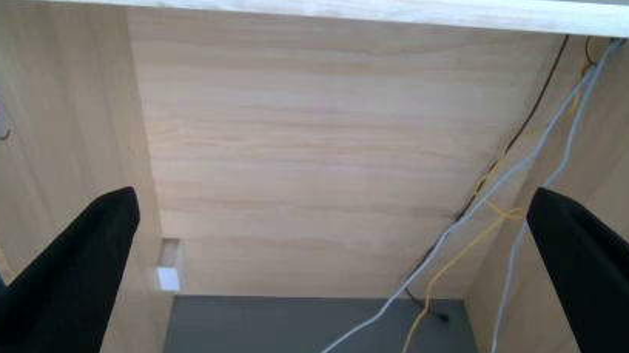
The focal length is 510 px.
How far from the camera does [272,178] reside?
39.37 inches

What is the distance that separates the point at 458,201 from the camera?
1072 mm

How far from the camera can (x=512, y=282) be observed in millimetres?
1072

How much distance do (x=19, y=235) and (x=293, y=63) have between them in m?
0.545

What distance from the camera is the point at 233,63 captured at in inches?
33.23

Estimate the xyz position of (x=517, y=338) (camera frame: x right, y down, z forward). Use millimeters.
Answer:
(413, 331, 1038)

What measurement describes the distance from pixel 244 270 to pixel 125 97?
0.534m

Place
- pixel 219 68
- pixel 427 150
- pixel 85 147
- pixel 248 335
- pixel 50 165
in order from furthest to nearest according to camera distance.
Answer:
1. pixel 248 335
2. pixel 427 150
3. pixel 219 68
4. pixel 85 147
5. pixel 50 165

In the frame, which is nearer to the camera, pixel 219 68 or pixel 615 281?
pixel 615 281

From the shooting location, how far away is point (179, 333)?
113.9 centimetres

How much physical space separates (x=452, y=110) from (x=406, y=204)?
0.745 feet

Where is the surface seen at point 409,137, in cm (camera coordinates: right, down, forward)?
(17.5, -6.6, 96.7)

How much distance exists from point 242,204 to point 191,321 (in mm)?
334

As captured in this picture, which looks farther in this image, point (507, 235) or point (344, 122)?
point (507, 235)

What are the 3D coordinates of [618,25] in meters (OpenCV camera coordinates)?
(0.157, -0.077, 0.281)

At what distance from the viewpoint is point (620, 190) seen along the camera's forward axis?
0.799 meters

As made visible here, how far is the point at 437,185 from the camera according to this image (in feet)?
3.425

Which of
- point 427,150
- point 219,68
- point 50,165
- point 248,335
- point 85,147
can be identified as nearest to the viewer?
point 50,165

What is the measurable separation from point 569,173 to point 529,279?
0.747 ft

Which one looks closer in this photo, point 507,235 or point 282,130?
point 282,130

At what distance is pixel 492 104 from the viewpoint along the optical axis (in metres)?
0.930

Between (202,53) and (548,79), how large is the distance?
1.877ft

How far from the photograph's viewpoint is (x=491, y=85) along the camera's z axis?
0.908m
